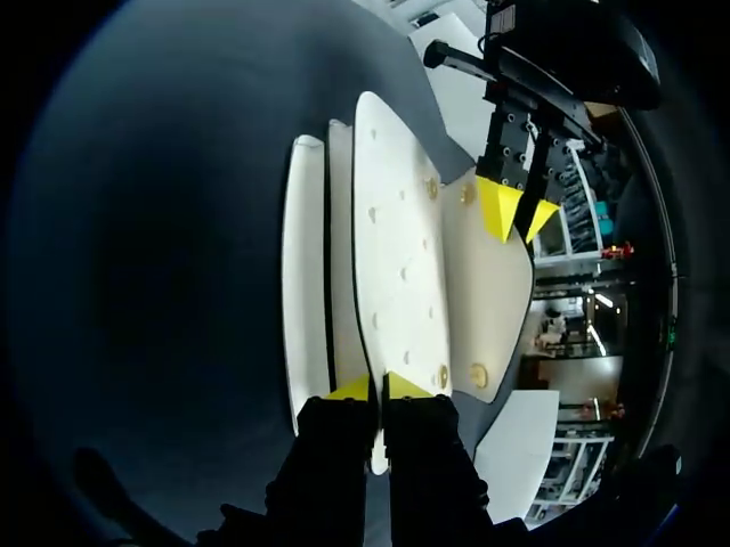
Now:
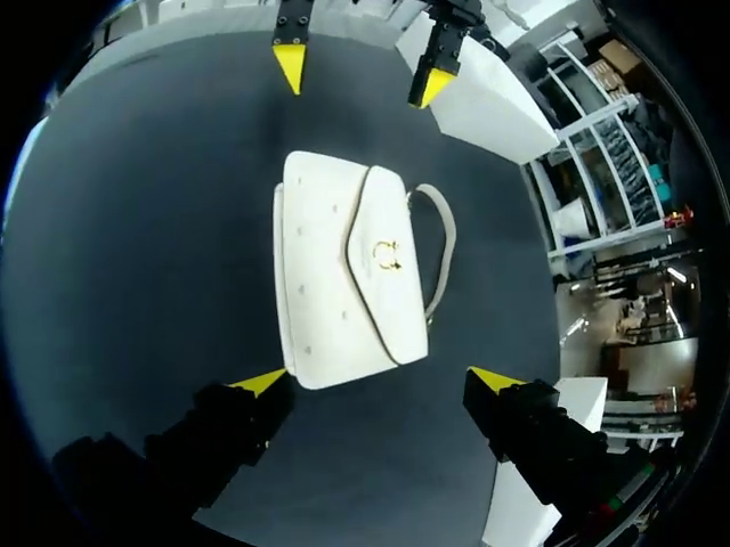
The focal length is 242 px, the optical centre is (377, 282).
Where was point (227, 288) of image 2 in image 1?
[195, 300]
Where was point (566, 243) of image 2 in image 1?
hidden
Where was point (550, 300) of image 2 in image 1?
hidden
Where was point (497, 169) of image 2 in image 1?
hidden
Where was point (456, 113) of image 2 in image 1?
[471, 119]
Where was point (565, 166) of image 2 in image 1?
hidden
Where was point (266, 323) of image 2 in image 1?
[265, 362]
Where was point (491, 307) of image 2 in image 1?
hidden
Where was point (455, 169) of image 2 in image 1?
[457, 175]
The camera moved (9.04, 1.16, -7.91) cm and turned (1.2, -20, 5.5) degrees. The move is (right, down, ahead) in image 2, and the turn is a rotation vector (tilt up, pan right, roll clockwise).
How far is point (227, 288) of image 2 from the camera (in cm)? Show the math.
Same point in image 1: (195, 300)
Lens distortion: too large to triangulate
Depth ~ 19.5 cm
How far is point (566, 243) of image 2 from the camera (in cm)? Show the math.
Same point in image 1: hidden, so can't triangulate
Depth ~ 182.4 cm
